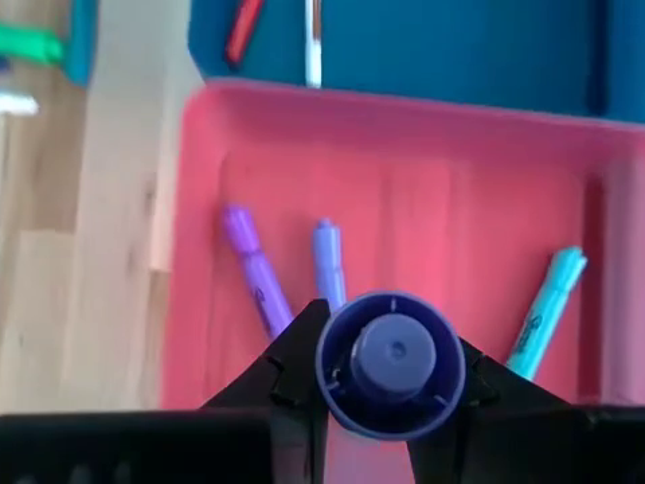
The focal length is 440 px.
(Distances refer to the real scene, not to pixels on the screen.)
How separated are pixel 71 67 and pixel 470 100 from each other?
24.3cm

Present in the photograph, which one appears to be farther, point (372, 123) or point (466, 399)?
point (372, 123)

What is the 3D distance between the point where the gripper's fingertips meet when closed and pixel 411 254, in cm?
16.9

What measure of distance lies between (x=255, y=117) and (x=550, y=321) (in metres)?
0.21

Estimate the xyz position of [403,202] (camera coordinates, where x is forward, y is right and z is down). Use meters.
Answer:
(0.272, 0.051, -0.025)

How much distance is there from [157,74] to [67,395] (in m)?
0.19

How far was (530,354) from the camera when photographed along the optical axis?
0.26 m

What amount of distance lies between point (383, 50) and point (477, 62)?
0.207ft

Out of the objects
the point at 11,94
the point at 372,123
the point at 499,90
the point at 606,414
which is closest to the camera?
the point at 606,414

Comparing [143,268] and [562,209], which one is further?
[562,209]

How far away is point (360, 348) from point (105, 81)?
10.09 inches

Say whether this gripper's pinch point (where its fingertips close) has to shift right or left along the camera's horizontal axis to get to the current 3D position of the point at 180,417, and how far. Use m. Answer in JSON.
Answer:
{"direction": "left", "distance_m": 0.022}

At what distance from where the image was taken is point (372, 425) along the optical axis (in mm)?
69

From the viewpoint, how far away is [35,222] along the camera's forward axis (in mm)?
248

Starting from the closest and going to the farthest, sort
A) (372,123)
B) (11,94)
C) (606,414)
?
(606,414)
(372,123)
(11,94)

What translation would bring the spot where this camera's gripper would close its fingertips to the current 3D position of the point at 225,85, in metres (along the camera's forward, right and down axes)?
(0.086, -0.054, -0.089)

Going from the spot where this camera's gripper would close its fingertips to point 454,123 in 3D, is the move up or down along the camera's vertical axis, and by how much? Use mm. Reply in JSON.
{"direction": "up", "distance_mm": 79}

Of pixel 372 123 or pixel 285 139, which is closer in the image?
pixel 372 123

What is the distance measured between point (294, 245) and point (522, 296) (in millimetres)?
149

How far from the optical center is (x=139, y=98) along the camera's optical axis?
25.8 cm

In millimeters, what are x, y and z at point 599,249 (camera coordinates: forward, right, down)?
(273, 175, 5)

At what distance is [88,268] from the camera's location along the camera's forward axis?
25.0 cm

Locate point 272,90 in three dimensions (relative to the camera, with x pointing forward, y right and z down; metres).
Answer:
(0.198, -0.023, -0.069)

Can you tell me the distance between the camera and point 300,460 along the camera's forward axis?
0.06m

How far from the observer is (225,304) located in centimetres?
25.8

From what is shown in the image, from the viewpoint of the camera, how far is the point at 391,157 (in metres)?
0.27

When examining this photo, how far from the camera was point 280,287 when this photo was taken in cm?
26.1
